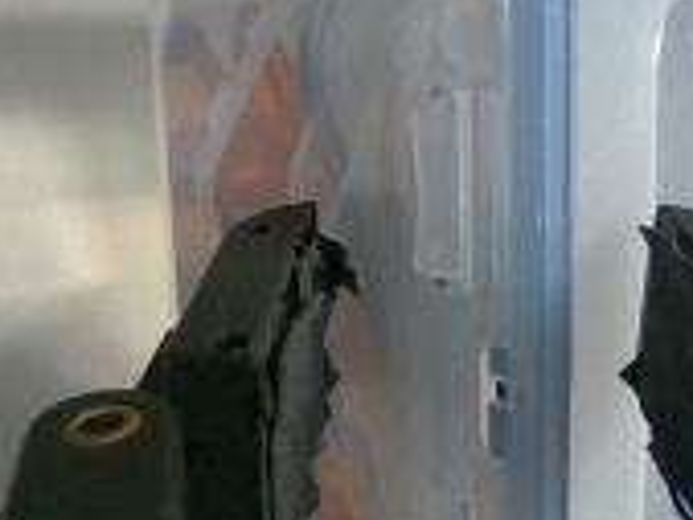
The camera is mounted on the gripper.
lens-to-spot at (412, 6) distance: 9.3 cm.
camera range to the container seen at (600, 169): 9.9 cm.
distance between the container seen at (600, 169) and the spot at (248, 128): 5.0 cm.
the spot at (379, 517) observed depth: 11.3 cm.
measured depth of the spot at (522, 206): 8.9 cm.
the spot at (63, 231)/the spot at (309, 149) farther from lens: The spot at (63, 231).
